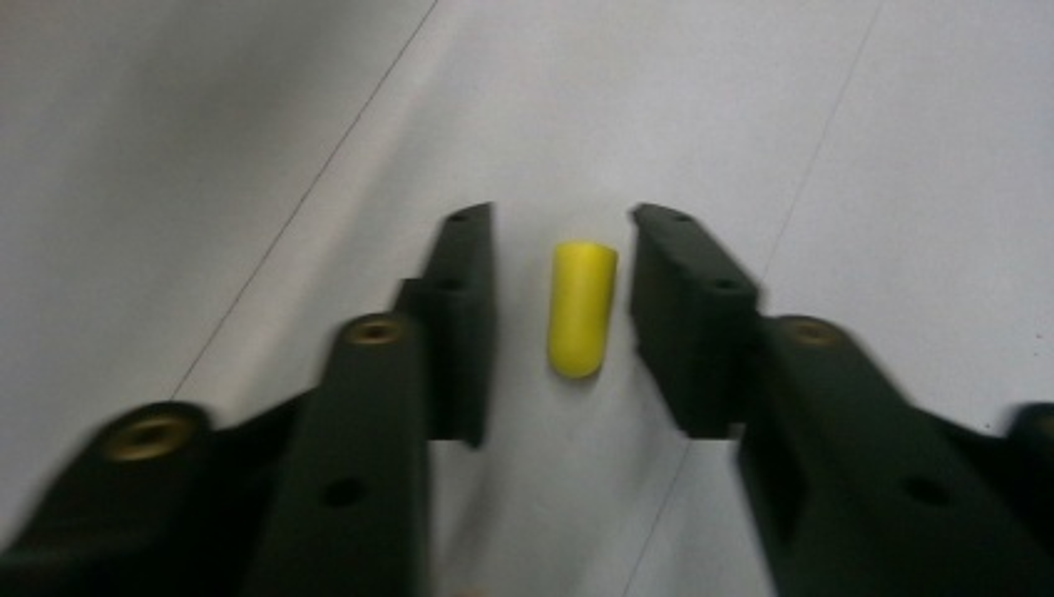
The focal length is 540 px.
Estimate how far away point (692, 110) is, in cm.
11.9
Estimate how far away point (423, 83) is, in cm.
11.7
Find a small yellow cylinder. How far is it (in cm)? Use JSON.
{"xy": [580, 307], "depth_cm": 9.6}
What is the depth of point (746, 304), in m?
0.070
